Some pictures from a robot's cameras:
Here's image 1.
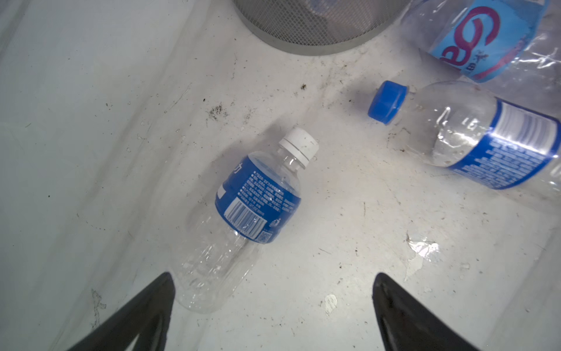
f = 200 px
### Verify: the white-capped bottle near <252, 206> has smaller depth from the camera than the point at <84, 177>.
yes

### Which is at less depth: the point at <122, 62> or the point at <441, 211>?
point at <441, 211>

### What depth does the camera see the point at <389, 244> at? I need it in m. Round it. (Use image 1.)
0.19

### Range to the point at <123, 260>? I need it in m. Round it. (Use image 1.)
0.23

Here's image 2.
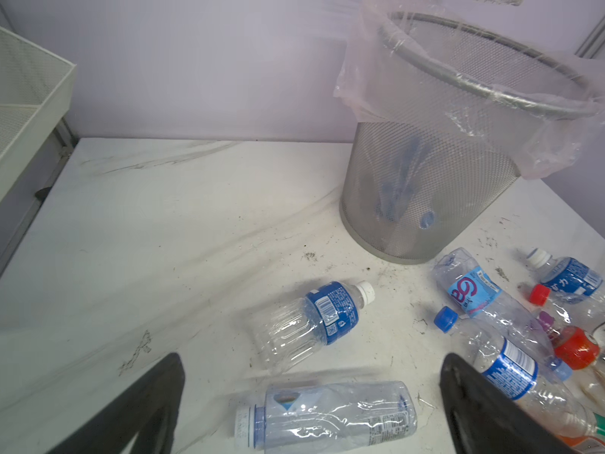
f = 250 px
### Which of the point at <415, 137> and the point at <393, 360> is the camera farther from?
point at <393, 360>

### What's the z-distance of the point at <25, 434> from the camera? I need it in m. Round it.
0.26

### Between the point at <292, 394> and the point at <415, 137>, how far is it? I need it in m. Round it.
0.30

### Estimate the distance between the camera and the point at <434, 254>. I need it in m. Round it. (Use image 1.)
0.18

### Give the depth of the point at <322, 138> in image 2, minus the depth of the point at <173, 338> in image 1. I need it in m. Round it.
0.45

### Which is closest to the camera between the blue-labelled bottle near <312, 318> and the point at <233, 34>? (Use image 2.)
blue-labelled bottle near <312, 318>

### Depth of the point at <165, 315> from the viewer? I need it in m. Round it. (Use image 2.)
0.34

